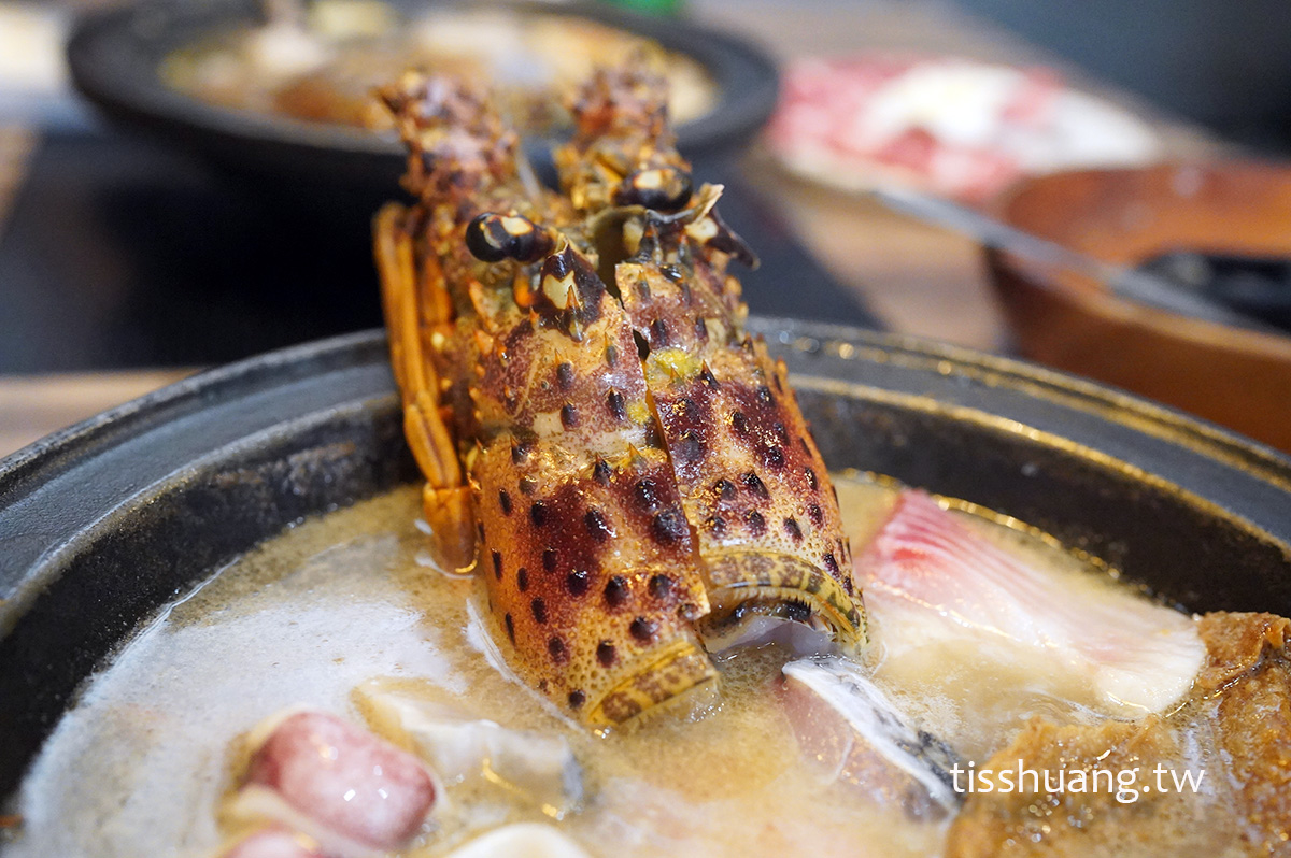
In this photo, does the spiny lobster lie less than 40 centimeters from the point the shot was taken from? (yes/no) Yes
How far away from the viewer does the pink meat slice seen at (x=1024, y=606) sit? About 24.3 centimeters
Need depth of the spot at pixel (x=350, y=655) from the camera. About 22.6 centimeters
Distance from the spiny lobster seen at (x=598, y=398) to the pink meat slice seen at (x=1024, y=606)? About 9.0 centimeters
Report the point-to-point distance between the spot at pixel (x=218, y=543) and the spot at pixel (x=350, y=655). About 3.5 centimeters
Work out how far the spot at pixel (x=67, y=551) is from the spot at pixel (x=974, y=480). About 17.1 centimeters
